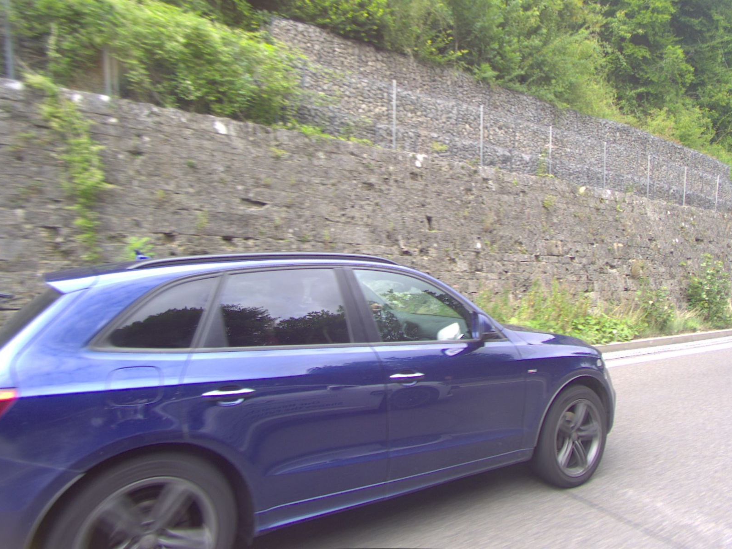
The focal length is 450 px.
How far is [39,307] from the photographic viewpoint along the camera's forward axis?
192 centimetres

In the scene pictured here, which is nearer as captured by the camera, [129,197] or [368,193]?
[129,197]

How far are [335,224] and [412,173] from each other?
7.22 feet

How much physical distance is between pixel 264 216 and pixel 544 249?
21.8 ft

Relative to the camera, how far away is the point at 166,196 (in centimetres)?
667

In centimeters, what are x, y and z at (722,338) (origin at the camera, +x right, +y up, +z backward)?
(926, -159, -1121)

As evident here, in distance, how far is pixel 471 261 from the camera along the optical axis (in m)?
9.21

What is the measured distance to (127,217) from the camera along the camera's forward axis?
6383 millimetres

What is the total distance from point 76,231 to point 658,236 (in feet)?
48.0

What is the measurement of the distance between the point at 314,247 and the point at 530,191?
19.5 feet

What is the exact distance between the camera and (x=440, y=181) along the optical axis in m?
9.33

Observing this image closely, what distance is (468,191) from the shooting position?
9.72 metres

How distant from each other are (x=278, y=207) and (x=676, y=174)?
1640 cm

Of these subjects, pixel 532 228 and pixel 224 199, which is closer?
pixel 224 199

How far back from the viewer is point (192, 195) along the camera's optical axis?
270 inches

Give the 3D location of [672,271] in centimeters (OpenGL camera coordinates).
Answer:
(937, 9, -1329)

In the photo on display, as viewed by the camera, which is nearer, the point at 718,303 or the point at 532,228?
the point at 532,228

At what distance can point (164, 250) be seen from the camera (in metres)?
6.53

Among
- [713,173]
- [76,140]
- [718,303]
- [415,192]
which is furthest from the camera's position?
[713,173]

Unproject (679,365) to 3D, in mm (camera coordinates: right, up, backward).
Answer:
(5472, -1521, -7585)

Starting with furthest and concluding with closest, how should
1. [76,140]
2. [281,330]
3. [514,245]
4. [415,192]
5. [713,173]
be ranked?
[713,173], [514,245], [415,192], [76,140], [281,330]

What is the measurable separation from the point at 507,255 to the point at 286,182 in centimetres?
503

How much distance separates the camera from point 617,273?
11808mm
